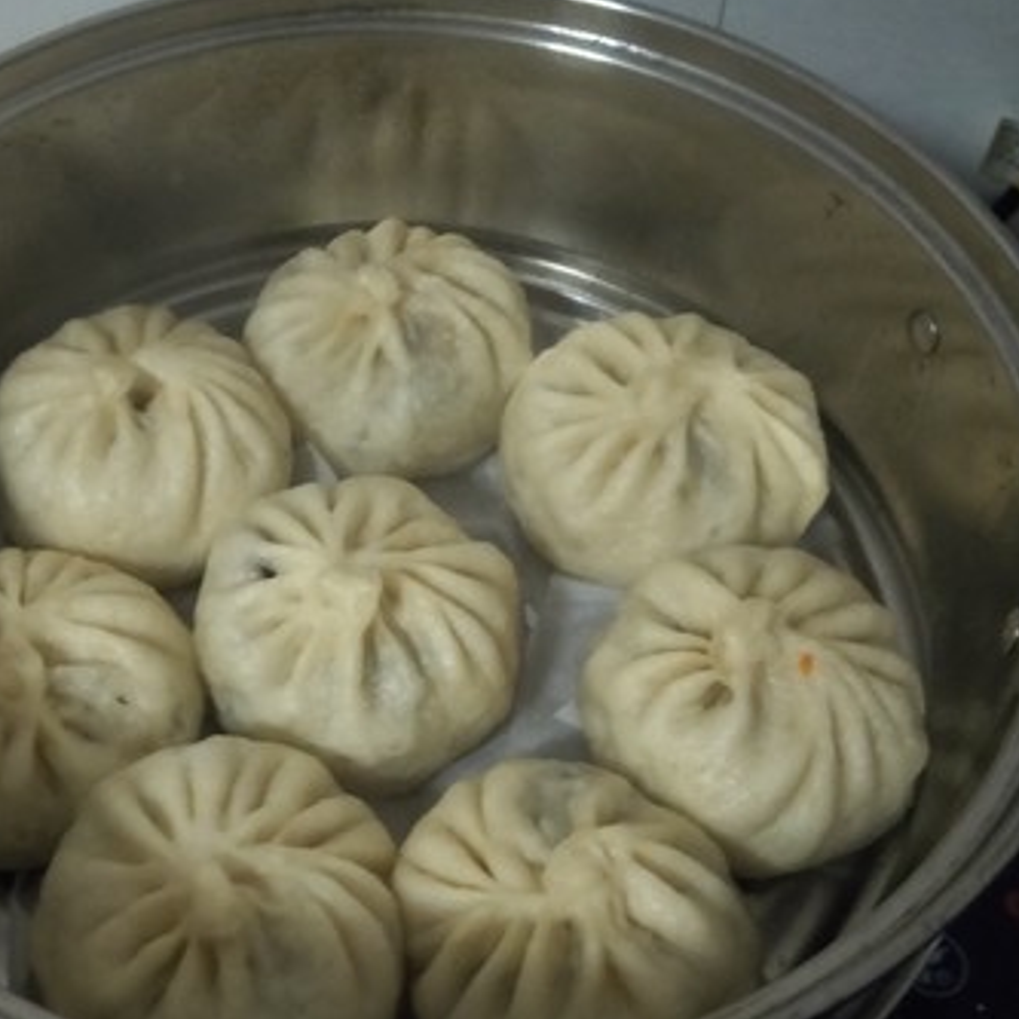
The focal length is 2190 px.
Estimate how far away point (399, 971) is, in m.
0.47
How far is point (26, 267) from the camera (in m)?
0.57
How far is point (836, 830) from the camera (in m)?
0.49
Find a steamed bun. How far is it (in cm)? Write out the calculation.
Pixel: (224, 913)
Edge pixels: (50, 864), (402, 968)
Apparent span = sqrt((402 - 50)^2 + (968 - 864)^2) = 367 px
Physical span ≈ 7.8 cm
Depth = focal length * physical span / apparent span = 2190 * 7.8 / 367 = 46.5 cm
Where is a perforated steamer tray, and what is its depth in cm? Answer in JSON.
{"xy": [475, 500], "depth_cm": 57.9}
